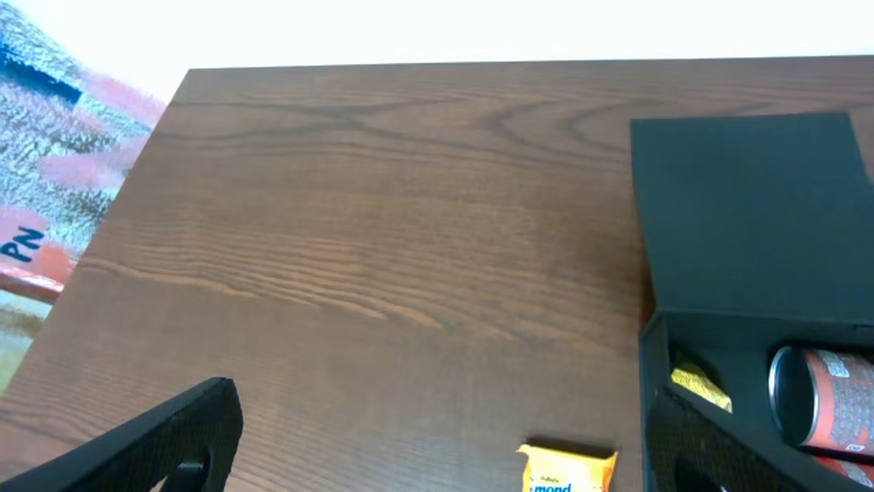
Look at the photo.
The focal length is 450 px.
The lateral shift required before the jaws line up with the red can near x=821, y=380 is 25 centimetres right.
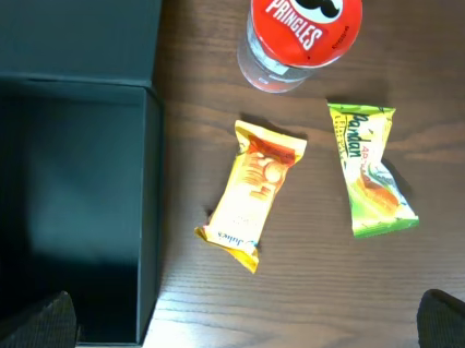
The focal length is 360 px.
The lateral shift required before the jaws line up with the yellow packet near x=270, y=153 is 2 centimetres right.
